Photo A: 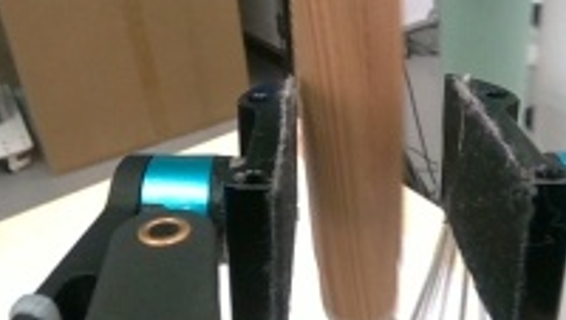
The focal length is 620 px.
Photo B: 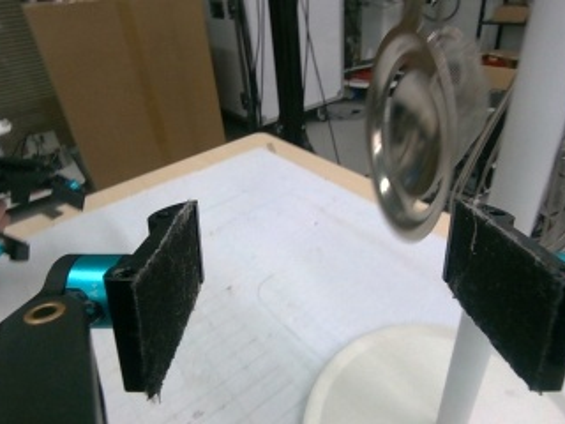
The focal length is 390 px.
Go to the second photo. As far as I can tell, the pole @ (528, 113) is 0.13 m from the camera.
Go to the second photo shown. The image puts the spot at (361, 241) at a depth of 0.49 m.
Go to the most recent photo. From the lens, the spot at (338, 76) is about 2.57 m away.
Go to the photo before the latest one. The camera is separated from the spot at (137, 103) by 2.09 m.
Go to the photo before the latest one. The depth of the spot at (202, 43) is 2.11 m.
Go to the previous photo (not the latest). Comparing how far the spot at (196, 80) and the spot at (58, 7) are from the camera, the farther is the spot at (196, 80).
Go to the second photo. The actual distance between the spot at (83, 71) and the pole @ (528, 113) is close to 1.90 m.
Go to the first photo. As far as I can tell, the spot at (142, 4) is 1.95 m from the camera.
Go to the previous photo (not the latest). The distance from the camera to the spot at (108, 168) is 2.08 m.
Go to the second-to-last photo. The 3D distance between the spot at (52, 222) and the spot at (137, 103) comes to 1.42 m.
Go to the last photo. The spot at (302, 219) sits 0.54 m from the camera.
